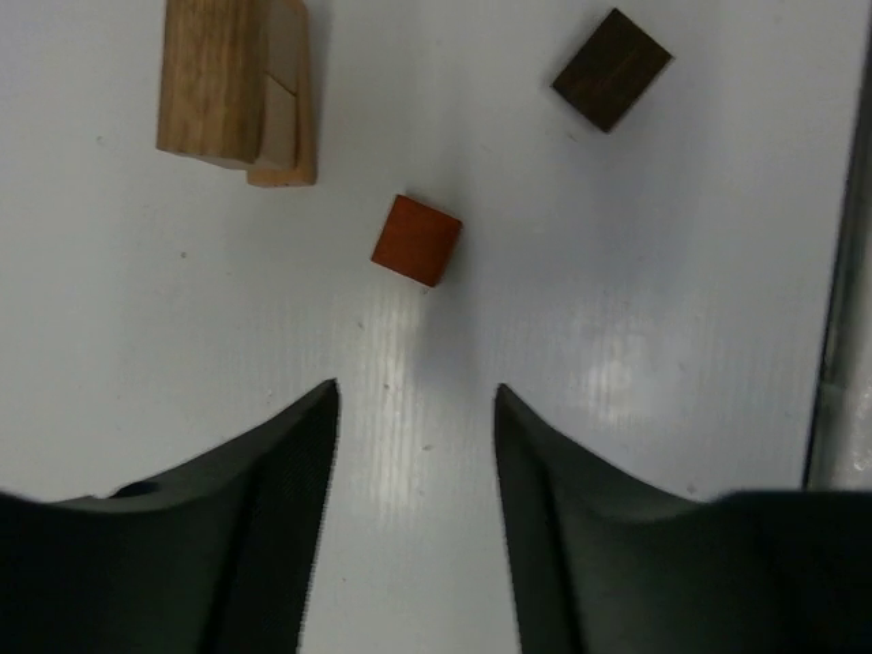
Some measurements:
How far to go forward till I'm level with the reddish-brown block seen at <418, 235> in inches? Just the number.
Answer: 3.4
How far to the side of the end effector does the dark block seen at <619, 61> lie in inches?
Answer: 2.9 right
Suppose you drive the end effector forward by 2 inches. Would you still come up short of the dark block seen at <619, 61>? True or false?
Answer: True.
